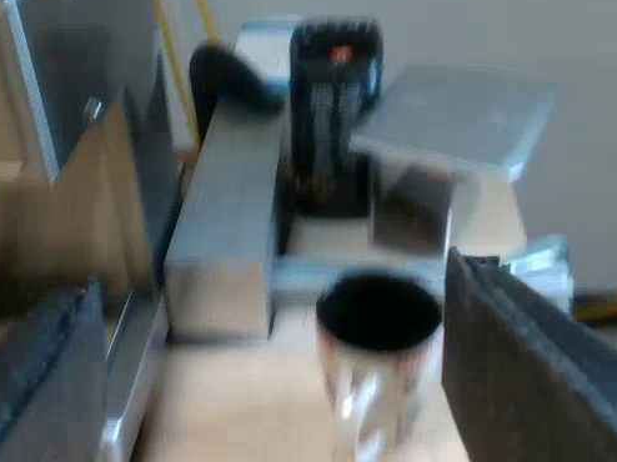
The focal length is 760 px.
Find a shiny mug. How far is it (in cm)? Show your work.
Position in the image: (379, 362)
Edge pixels: (321, 365), (424, 365)
Size in the image = 424 - 321 = 103 px
Physical size ≈ 6.5 cm
Depth = focal length * physical size / size in the image = 760 * 6.5 / 103 = 48.0 cm
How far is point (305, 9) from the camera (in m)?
1.23
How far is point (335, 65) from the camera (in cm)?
65.5
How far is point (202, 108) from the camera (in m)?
0.83
